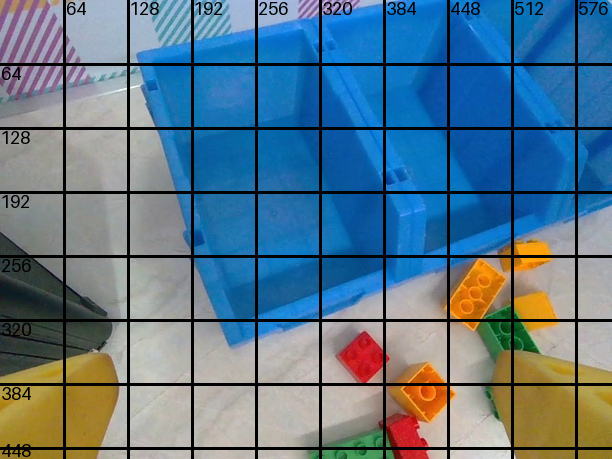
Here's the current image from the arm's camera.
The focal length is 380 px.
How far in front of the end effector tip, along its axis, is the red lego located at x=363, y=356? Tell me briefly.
I'd say 0.170 m.

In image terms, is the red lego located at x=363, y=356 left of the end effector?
Nope

